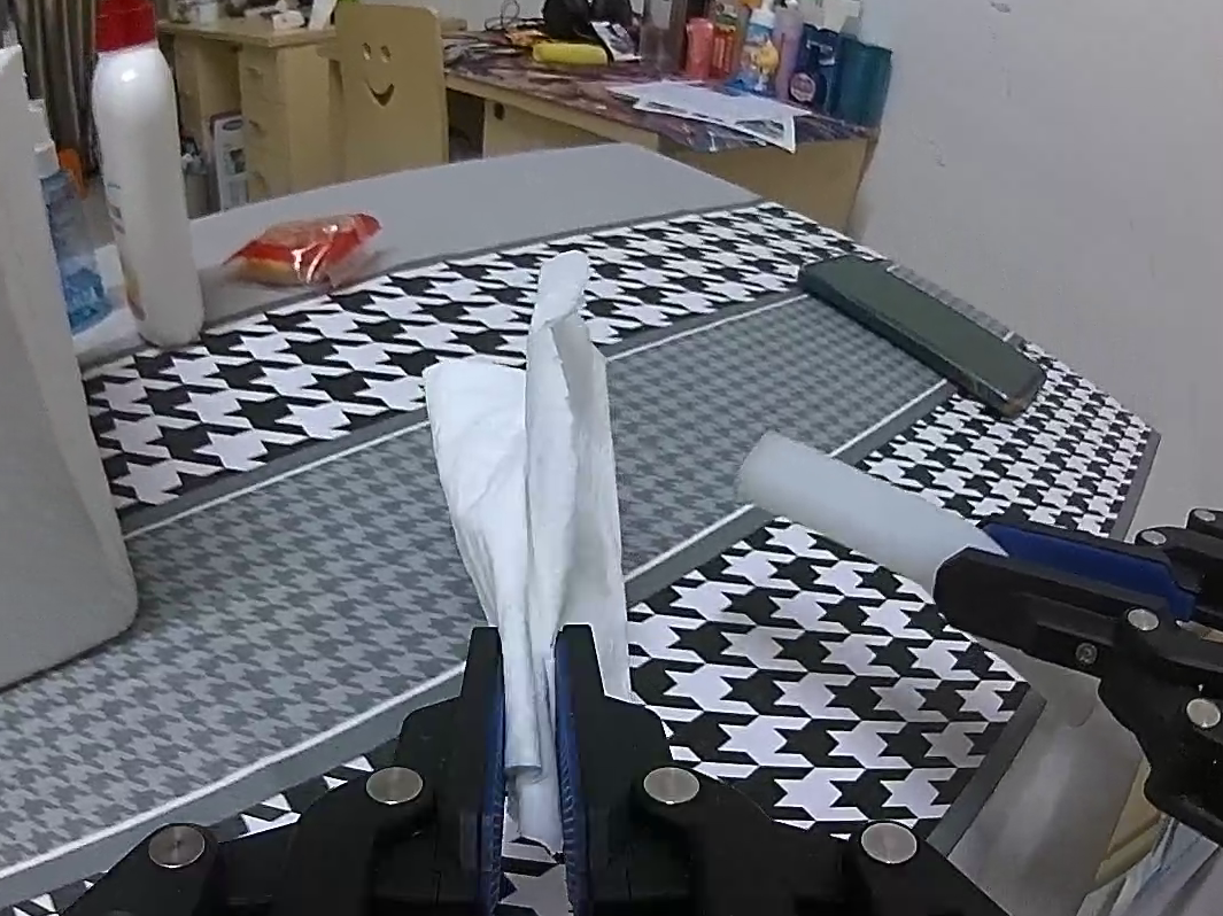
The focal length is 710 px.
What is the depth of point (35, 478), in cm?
14.1
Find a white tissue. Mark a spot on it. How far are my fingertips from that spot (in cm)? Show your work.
Where the fingertips would meet: at (526, 649), depth ≈ 13.1 cm
White tissue: at (519, 440), depth ≈ 13.8 cm
Forward = object depth − fingertip depth = 13.8 − 13.1 = 0.7 cm
Right of the fingertips ≈ -0.1 cm
Down from the fingertips ≈ -4.0 cm
Distance = √(forward² + right² + down²) = √(0.7² + (-0.1)² + (-4.0)²) = 4.1 cm
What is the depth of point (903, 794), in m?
0.165
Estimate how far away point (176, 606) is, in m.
0.199
